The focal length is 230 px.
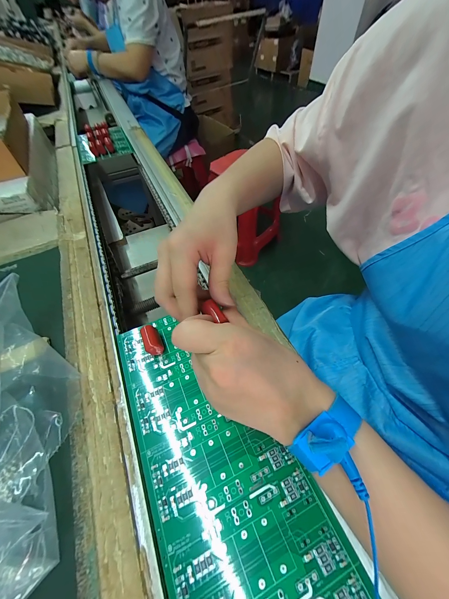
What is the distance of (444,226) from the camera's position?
6.82 inches

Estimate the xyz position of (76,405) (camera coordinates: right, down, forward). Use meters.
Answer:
(-0.137, 0.098, 0.211)

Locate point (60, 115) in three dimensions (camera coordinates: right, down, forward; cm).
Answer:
(-48.2, -54.1, 67.0)

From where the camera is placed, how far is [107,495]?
0.568ft

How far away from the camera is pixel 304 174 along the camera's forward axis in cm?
30.6

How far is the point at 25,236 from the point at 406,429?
0.592 metres

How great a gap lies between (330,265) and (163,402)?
1.231 m

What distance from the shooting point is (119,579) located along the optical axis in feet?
0.486

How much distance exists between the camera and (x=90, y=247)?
0.342 meters

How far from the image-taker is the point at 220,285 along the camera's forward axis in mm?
212

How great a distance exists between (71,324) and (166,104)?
3.823 ft

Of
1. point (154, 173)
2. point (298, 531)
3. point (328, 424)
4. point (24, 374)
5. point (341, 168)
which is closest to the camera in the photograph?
point (328, 424)

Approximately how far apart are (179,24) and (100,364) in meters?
1.763

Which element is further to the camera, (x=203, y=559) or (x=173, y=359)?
(x=173, y=359)

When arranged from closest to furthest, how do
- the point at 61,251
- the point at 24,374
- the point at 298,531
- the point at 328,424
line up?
the point at 328,424 < the point at 298,531 < the point at 24,374 < the point at 61,251

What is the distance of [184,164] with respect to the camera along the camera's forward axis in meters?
1.200

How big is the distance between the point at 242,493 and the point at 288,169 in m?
0.367

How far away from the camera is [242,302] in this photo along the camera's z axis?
10.76 inches

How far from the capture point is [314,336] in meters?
0.378

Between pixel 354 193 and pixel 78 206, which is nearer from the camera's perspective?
pixel 354 193

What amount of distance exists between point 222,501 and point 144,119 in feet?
4.304

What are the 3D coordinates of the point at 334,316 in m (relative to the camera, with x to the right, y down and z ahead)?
(0.192, 0.029, 0.399)
